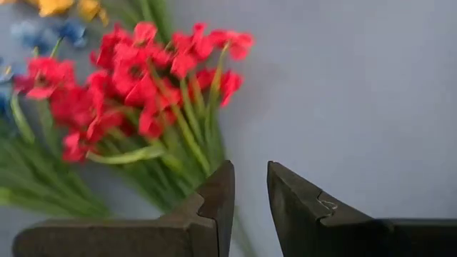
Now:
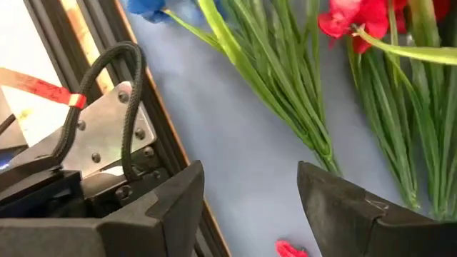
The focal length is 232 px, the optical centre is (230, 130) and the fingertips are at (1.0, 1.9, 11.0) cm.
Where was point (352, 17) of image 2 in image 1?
[84, 144]
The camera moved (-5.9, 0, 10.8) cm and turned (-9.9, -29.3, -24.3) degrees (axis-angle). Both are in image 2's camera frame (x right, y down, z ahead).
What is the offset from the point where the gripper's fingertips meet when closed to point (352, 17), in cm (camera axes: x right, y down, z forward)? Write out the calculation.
Match in image 1: (84, 144)
Lens distortion: small
Corrected for the turn = (84, 144) rotated by (9.9, 29.3, 24.3) degrees = (228, 75)
Disparity in x = 228 - 352 = -124 px
Pixels from centre = 228 - 230 = -2 px
Depth = (focal length * move right - pixels from centre * move ahead) / disparity = (232 * (-5.9) - (-2) * 10.8) / (-124) = (-1368.8 - (-21.6)) / (-124) = -1347.2 / (-124) = 10.9 cm
Right of the camera = (x - centre x) * depth / focal length = (352 - 230) * 10.9 / 232 = 5.7 cm
Down from the camera = (y - centre y) * depth / focal length = (17 - 130) * 10.9 / 232 = -5.3 cm
Offset = (right, down, depth) - fingertips = (5.7, -5.3, 10.9) - (1.0, 1.9, 11.0) = (4.7, -7.2, -0.1) cm
Between the fingers? no
